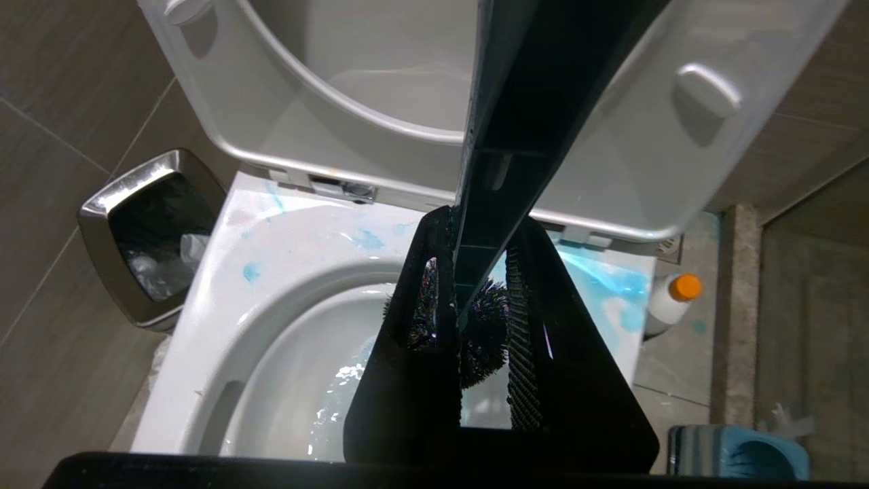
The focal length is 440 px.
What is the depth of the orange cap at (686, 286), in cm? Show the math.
True size ≈ 4.2 cm
Edges: (669, 291), (701, 283)
Apparent size = √((701 − 669)² + (291 − 283)²) = 33 px
Distance from the camera = focal length × true size ÷ apparent size = 440 × 4.2 ÷ 33 = 56.0 cm
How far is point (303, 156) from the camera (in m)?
0.389
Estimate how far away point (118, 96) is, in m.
0.622
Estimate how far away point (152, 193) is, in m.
0.618
